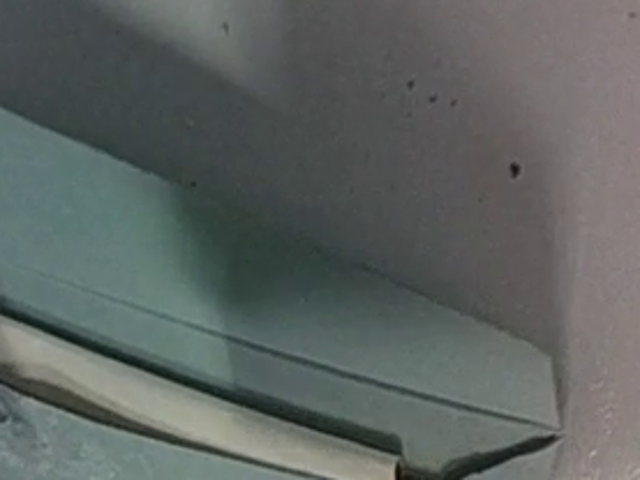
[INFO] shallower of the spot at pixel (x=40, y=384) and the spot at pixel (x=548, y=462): the spot at pixel (x=548, y=462)
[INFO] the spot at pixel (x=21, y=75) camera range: 4.5 in
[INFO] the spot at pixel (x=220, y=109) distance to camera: 3.9 in
